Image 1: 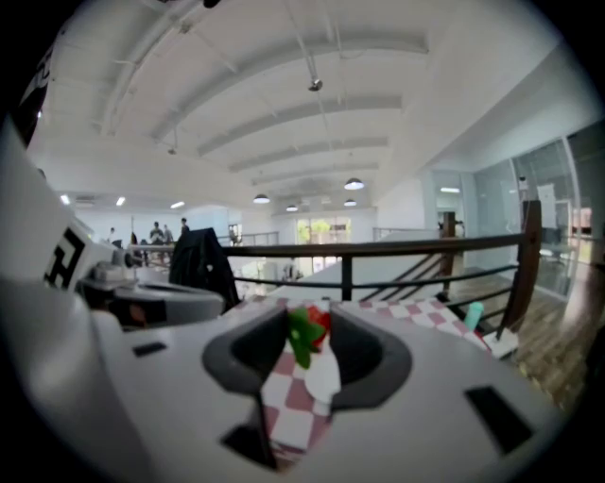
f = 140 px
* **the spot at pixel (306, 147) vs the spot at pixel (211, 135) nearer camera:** the spot at pixel (211, 135)
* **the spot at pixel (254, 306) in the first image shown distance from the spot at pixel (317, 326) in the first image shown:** 66 cm
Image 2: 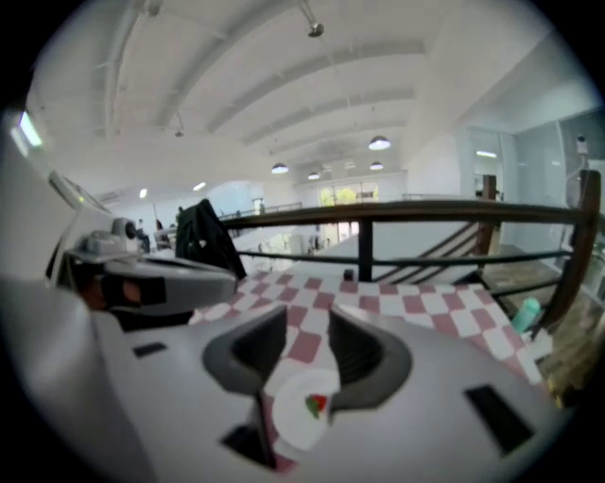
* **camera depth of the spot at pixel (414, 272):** 160 cm
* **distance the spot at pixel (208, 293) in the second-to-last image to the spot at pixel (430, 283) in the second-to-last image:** 94 cm
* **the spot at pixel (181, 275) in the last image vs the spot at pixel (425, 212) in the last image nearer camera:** the spot at pixel (181, 275) in the last image
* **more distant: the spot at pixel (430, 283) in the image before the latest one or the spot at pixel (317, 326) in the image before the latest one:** the spot at pixel (430, 283) in the image before the latest one
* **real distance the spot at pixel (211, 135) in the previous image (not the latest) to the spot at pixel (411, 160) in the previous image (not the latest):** 491 cm
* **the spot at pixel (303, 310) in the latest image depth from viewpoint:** 41 cm
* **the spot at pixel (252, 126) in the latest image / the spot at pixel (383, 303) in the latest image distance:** 507 cm
